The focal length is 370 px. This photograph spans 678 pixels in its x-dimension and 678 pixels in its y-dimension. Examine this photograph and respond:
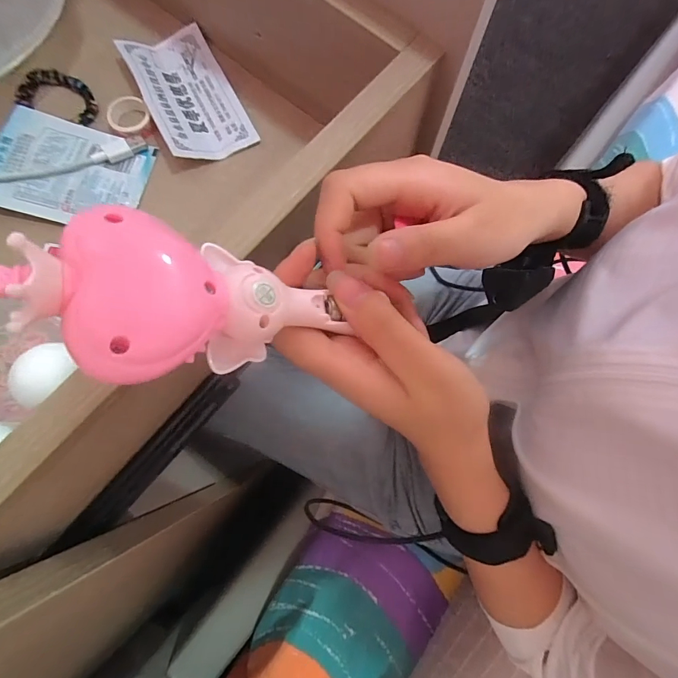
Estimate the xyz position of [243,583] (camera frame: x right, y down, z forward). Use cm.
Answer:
(-13.2, 34.2, 52.2)

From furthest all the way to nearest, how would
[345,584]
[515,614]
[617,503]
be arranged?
[345,584] > [515,614] > [617,503]

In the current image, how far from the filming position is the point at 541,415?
20.6 centimetres

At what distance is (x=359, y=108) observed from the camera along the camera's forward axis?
0.20m

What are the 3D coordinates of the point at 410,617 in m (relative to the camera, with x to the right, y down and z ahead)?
(0.081, 0.313, 0.408)

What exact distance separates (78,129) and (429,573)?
0.54 meters

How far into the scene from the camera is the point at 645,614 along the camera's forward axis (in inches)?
5.69

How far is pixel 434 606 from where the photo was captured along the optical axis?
1.356 feet

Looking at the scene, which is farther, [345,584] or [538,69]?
[538,69]

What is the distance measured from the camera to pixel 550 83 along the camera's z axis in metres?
1.11

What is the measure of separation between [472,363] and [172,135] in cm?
27.8

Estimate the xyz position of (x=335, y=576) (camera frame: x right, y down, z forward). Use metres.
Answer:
(-0.002, 0.284, 0.440)

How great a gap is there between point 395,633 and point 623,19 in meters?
1.74

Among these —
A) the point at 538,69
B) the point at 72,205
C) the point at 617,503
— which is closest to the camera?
the point at 617,503

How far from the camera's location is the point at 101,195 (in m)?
0.28

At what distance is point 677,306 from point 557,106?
49.23 inches

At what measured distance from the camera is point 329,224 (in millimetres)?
157

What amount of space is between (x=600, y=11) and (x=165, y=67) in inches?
59.28

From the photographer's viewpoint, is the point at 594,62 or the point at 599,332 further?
the point at 594,62

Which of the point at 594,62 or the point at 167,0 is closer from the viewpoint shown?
the point at 167,0

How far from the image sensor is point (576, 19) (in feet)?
3.77

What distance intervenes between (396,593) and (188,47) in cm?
57.1

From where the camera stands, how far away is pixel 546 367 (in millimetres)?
218
